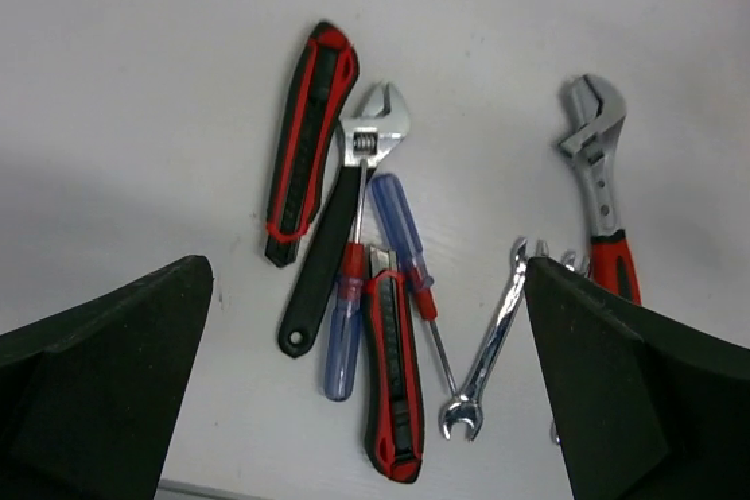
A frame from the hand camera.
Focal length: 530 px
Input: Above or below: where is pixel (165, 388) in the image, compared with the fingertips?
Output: Below.
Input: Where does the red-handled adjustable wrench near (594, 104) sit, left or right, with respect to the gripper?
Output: Right.
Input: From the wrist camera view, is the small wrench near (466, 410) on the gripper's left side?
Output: No.
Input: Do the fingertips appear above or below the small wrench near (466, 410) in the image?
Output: Above.
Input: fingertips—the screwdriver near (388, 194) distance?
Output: ~198 millimeters.
